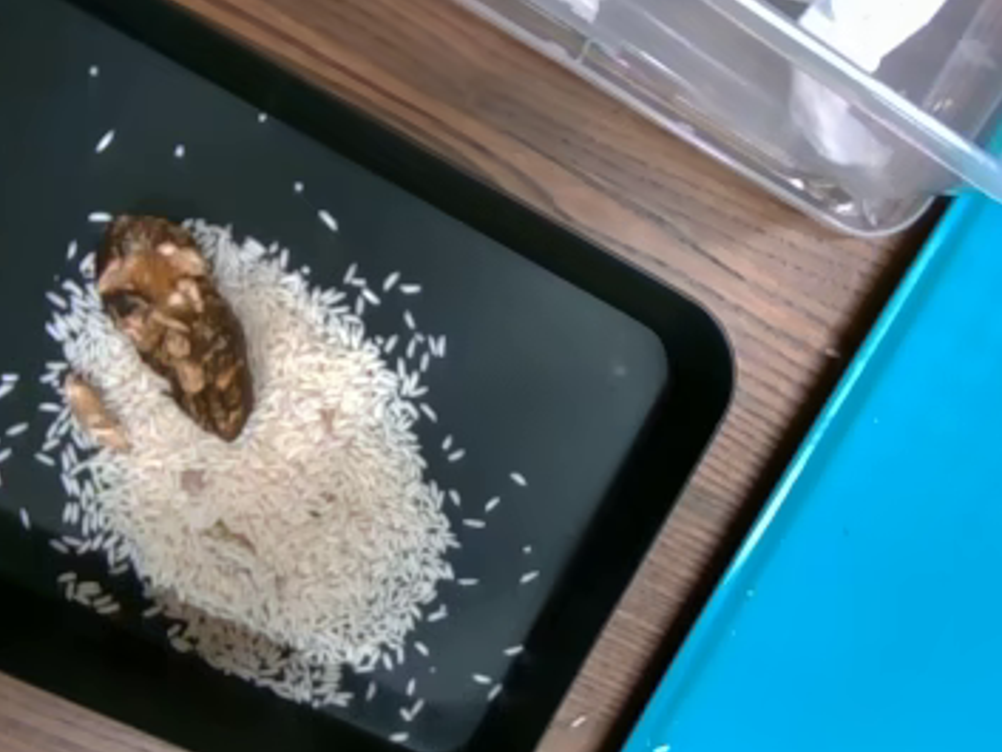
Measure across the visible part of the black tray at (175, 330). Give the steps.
Actual size: about 20.1 cm
Edge pixels: (29, 679), (283, 74)
Size in the image = sqrt((283 - 29)^2 + (679 - 74)^2) = 656 px
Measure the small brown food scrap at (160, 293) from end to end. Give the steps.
Actual size: about 7.0 cm
Edge pixels: (119, 217), (236, 434)
Size in the image = sqrt((236 - 119)^2 + (434 - 217)^2) = 247 px
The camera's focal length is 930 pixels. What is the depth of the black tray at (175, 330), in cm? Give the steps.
Depth = focal length * actual size / size in the image = 930 * 20.1 / 656 = 28.5 cm
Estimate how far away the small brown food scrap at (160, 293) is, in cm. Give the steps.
Depth = focal length * actual size / size in the image = 930 * 7.0 / 247 = 26.4 cm
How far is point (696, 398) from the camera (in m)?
0.298
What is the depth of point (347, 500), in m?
0.293
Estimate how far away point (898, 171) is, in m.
0.281
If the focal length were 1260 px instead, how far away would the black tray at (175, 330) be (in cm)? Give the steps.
Depth = focal length * actual size / size in the image = 1260 * 20.1 / 656 = 38.6 cm
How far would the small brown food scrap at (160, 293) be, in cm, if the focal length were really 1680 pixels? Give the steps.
Depth = focal length * actual size / size in the image = 1680 * 7.0 / 247 = 47.6 cm
